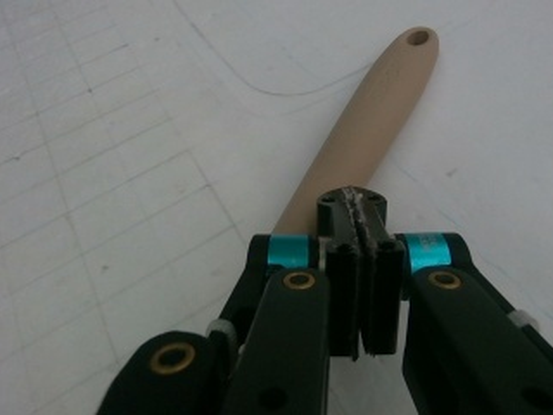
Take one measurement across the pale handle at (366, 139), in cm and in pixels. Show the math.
True span ≈ 1.7 cm
Edge pixels: (338, 122), (385, 151)
Span in the image = √((385 - 338)² + (151 - 122)²) = 55 px
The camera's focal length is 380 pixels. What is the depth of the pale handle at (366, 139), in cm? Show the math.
Distance = focal length · true span / span in the image = 380 · 1.7 / 55 = 11.7 cm
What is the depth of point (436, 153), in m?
0.13
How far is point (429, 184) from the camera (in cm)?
12.8
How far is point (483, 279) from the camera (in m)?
0.07
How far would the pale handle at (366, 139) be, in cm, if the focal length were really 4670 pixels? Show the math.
Distance = focal length · true span / span in the image = 4670 · 1.7 / 55 = 144.3 cm
